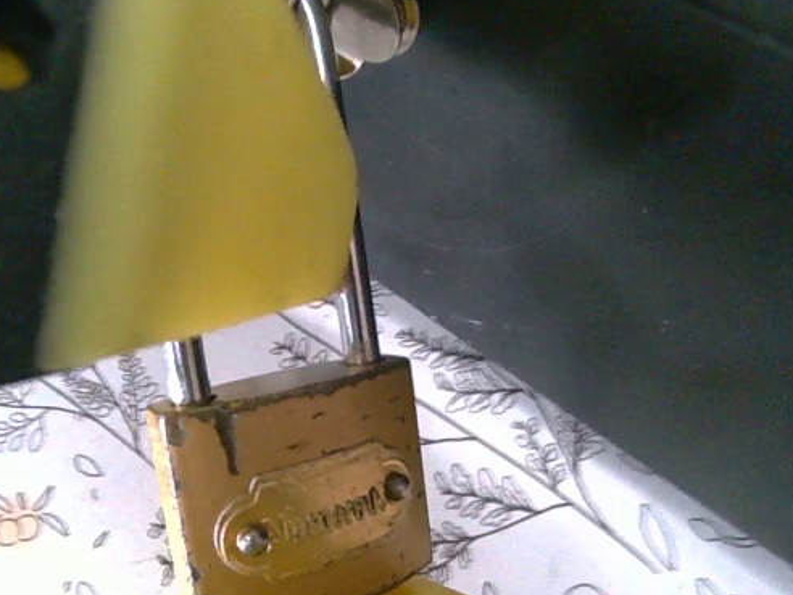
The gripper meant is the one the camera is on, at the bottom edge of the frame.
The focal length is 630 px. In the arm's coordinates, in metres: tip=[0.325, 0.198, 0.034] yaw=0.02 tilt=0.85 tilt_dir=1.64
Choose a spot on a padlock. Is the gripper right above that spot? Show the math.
Padlock: pixel (290, 508)
Where the gripper would land: (327, 594)
Offset right in the picture ≈ -0.002 m
Offset up in the picture ≈ 0.007 m
Picture right, in the arm's axes = (cos(yaw), sin(yaw)) = (cos(0.02), sin(0.02)) = (1.000, 0.020)
Picture up, in the arm's axes = (-sin(yaw), cos(yaw)) = (-0.020, 1.000)
Move = offset right * picture right + offset up * picture up = -0.002 * (1.000, 0.020) + 0.007 * (-0.020, 1.000) = (-0.002, 0.007) m
Target = tip + move = (0.325, 0.198) + (-0.002, 0.007) = (0.323, 0.205) m
Length of the move = sqrt((-0.002)^2 + 0.007^2) = 0.007 m
Lined up (within 0.02 m)? 0.007 < 0.02, so yes
